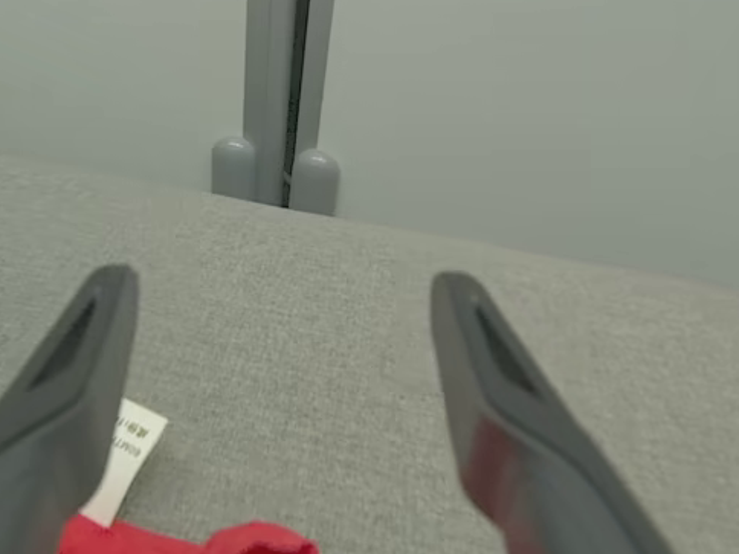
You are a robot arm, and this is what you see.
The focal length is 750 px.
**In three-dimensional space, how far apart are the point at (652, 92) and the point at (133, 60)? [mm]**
394 mm

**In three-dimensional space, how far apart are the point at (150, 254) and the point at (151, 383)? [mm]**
74 mm

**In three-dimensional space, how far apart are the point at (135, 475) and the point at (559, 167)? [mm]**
462 mm

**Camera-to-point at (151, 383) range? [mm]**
234 mm

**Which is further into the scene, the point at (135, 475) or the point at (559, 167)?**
the point at (559, 167)

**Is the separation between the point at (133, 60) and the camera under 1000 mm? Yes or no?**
yes

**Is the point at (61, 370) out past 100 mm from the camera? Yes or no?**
no

